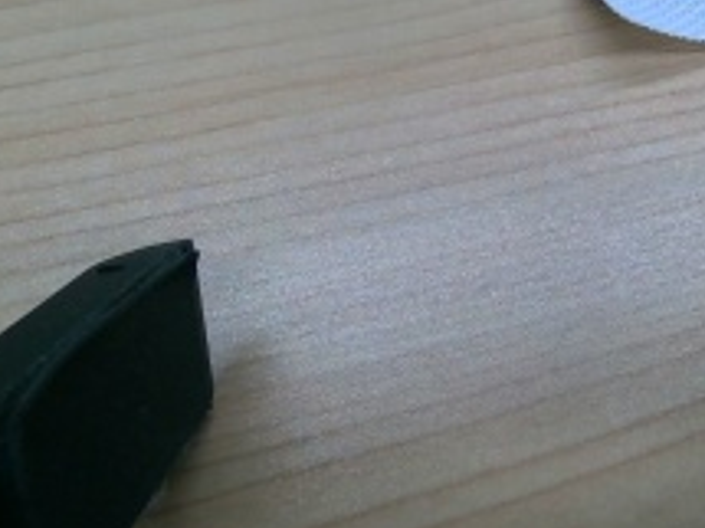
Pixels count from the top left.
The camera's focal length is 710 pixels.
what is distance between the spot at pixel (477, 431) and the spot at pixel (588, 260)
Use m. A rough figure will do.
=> 0.03 m
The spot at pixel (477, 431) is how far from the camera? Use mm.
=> 97 mm
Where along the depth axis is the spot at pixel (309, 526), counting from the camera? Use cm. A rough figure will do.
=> 10 cm
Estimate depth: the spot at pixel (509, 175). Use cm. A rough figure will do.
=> 11 cm
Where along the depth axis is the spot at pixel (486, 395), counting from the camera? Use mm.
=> 99 mm
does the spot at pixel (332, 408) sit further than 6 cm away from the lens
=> Yes
